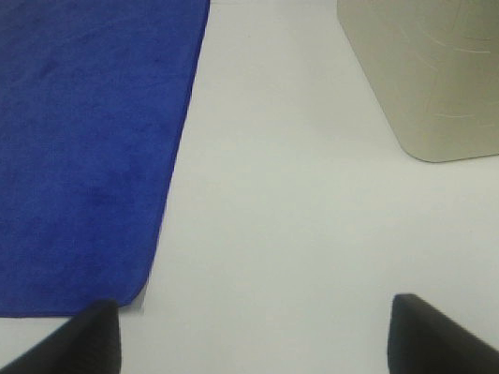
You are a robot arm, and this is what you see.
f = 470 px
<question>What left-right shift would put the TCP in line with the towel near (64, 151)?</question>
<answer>13.4 centimetres left.</answer>
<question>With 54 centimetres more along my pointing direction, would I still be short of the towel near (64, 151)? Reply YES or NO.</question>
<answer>NO.</answer>
